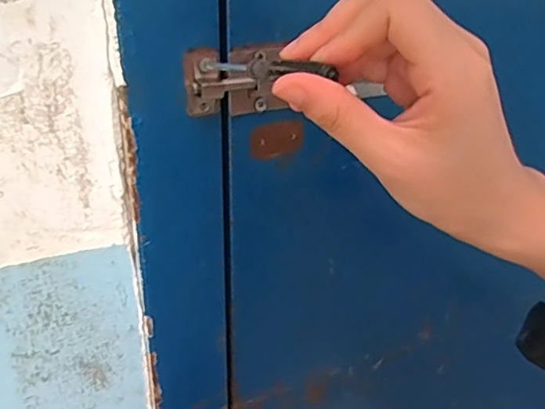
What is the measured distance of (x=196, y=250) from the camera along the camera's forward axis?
34.5 centimetres

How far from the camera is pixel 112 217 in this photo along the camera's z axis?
1.053 ft

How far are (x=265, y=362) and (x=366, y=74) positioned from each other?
9.81 inches

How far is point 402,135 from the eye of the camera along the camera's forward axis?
0.222 metres

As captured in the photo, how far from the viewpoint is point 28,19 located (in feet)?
0.859

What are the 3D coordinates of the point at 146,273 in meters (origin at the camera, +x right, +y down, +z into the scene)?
(-0.076, 0.042, 0.335)

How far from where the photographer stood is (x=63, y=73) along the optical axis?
27.8 cm

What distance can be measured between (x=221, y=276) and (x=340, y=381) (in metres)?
0.172

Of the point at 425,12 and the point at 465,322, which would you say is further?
the point at 465,322

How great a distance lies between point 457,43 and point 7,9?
0.199 metres

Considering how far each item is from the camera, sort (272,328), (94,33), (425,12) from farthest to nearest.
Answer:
(272,328) → (94,33) → (425,12)

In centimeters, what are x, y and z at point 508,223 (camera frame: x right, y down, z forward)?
(10.2, 0.8, 24.0)

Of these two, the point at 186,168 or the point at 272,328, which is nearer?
the point at 186,168

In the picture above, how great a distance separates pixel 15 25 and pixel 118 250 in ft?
0.445

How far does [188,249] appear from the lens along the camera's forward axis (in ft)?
1.119

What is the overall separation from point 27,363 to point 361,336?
26.0cm

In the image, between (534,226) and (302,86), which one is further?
(534,226)

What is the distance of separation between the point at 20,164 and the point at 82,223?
1.87 inches

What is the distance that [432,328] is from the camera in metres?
0.501

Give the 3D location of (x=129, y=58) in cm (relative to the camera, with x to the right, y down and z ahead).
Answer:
(-7.1, -7.3, 27.7)

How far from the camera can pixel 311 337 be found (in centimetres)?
43.8

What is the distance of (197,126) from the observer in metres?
0.311

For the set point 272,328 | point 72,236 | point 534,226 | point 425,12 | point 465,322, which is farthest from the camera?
point 465,322
